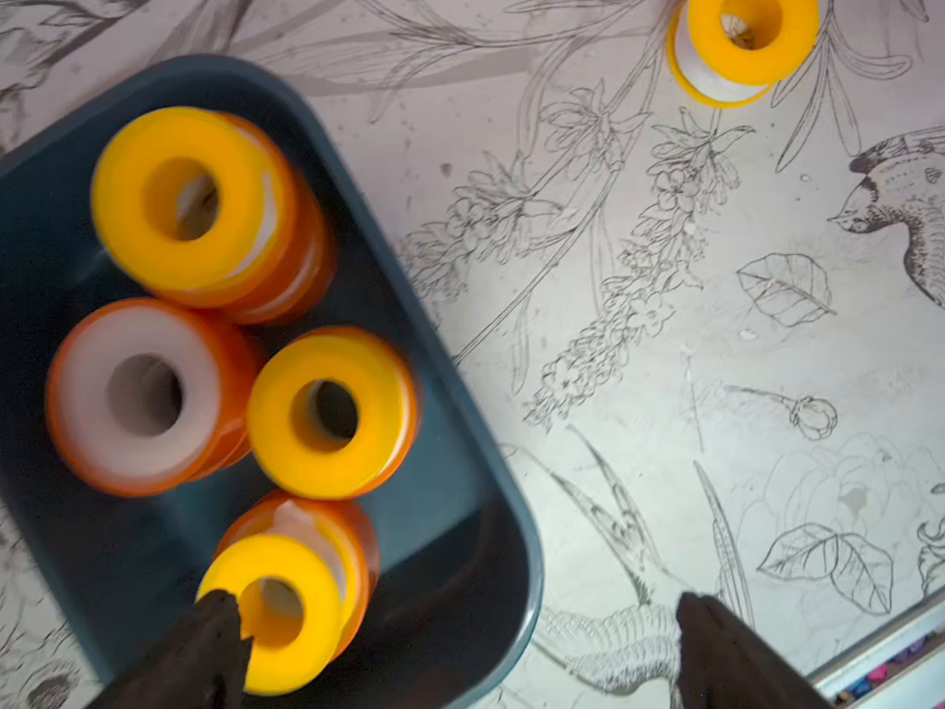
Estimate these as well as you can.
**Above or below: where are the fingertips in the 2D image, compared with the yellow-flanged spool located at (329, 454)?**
Below.

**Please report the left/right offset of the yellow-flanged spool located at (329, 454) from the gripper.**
5.2 centimetres left.

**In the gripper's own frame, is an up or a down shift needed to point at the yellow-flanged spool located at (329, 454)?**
Down.

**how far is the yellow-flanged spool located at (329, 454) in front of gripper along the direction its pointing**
~10.0 centimetres.

